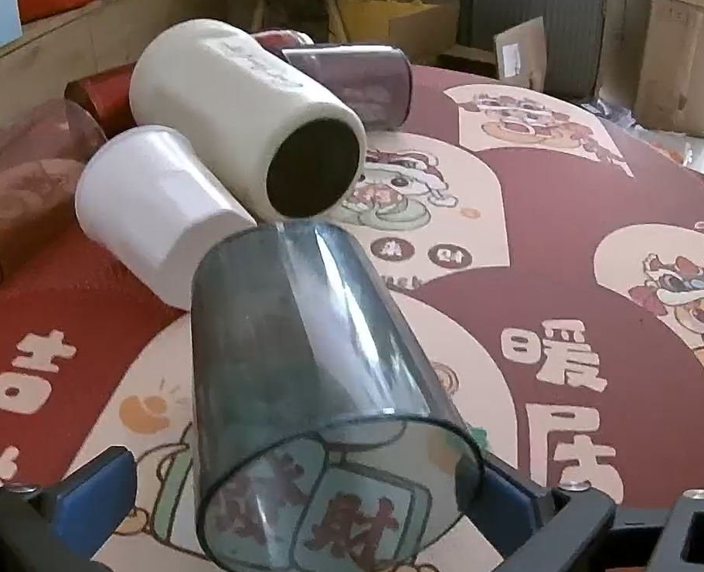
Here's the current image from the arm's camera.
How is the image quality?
The image is a little soft and grainy, with bright reflections on the front cup.

How far does the camera sit from the brown translucent cup at (4, 197)? I need it in cm. A rough figure will do. Reply in plain English.
About 23 cm.

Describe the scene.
Several cups and cylindrical containers, clear, white and reddish, lie on a red surface printed with cartoon figures and Chinese characters. A smoky see-through cup is in front, near the gripper's jaws. Cardboard boxes and clutter are visible in the background.

need distance the red cartoon-printed cloth at (653, 228) to the white plastic cup at (158, 212)
I need it in cm. A rough figure will do. Reply in plain English.
Around 28 cm.

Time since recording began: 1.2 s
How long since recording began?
It has been 1.2 s since recording began.

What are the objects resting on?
A red, cartoon-printed surface

